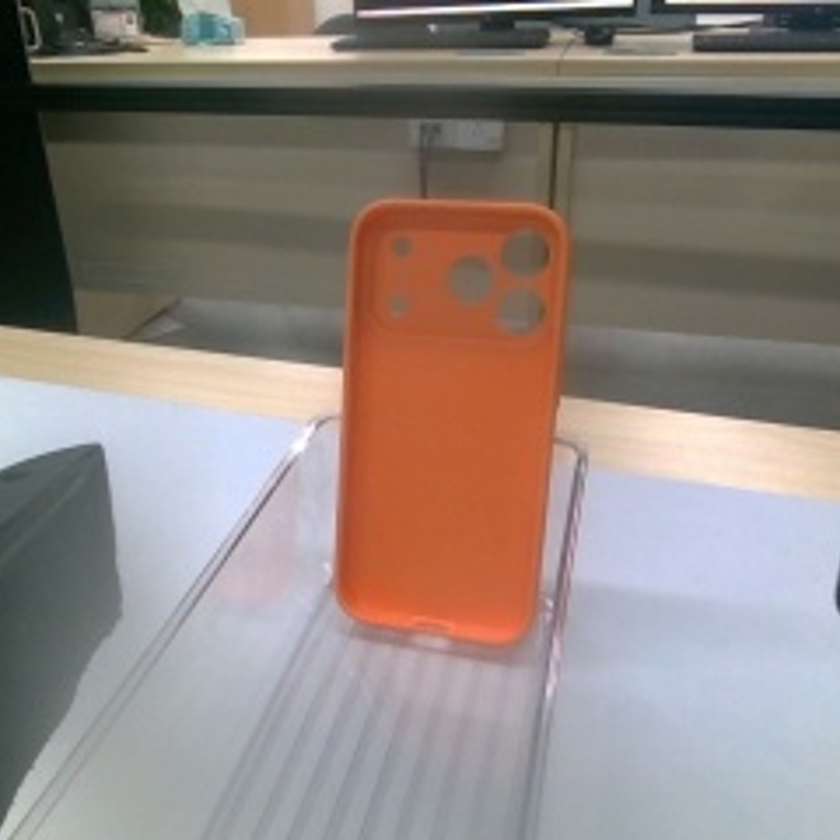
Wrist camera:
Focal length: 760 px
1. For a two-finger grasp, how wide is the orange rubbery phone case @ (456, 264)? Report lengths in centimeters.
My estimate is 7.4 centimeters.
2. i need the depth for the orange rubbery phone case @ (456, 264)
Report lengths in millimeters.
About 263 millimeters.
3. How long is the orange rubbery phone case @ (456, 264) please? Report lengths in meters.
0.154 meters or so.
